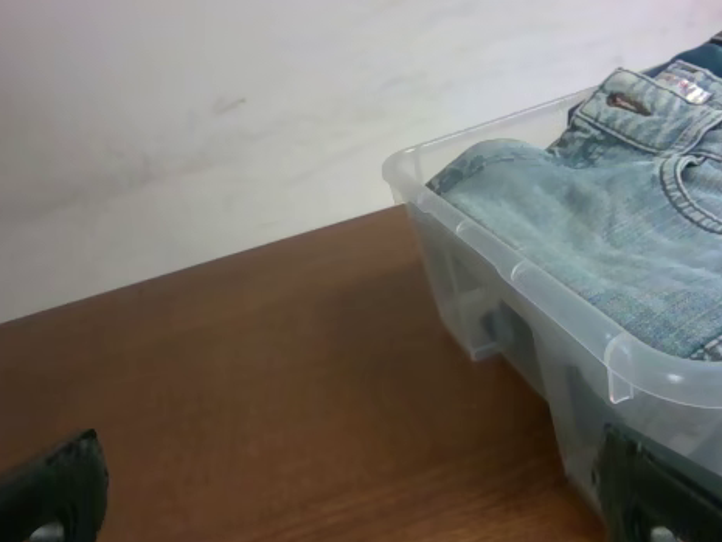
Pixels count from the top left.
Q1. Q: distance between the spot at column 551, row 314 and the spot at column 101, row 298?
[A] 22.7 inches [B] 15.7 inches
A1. A

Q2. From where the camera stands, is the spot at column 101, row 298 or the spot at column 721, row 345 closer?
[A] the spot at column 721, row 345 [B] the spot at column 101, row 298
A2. A

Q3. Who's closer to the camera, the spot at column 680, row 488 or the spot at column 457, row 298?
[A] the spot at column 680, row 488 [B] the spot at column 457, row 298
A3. A

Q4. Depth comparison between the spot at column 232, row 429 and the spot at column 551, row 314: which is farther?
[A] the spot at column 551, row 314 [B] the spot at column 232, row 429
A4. B

